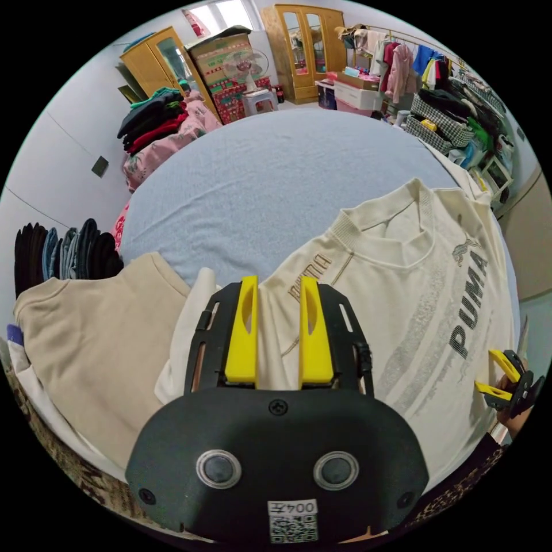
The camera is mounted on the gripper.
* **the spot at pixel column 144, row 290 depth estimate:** 239 millimetres.
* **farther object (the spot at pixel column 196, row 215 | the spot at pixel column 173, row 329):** The spot at pixel column 196, row 215.
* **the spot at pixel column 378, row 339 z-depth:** 196 millimetres.
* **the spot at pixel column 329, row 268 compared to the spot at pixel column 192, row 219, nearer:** The spot at pixel column 329, row 268.
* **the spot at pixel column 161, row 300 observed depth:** 232 millimetres.
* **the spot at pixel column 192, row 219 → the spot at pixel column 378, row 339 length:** 401 millimetres.
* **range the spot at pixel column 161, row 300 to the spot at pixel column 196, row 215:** 187 millimetres.
